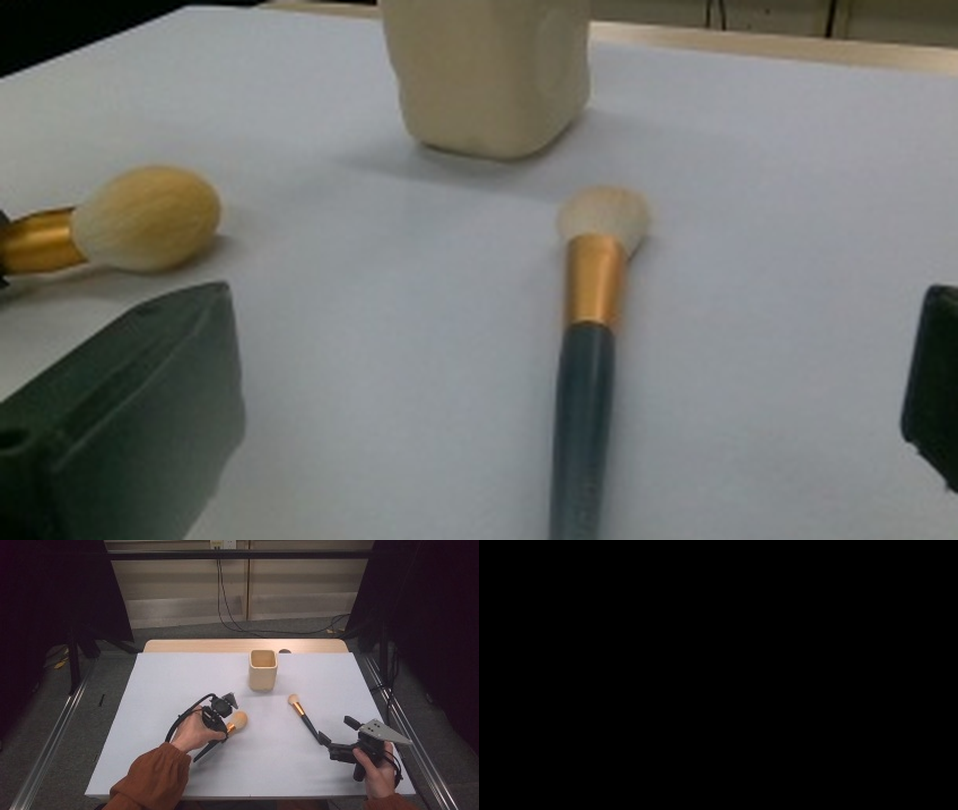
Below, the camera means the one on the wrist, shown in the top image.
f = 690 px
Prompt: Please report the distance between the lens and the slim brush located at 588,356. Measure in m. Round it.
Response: Roughly 0.20m.

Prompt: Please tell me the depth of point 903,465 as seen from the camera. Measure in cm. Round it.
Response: Roughly 17cm.

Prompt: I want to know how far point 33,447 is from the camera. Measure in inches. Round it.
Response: Roughly 2in.

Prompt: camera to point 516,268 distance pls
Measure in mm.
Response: Roughly 265mm.

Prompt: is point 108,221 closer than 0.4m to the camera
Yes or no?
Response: Yes.

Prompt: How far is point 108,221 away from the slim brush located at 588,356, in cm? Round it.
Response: Roughly 19cm.

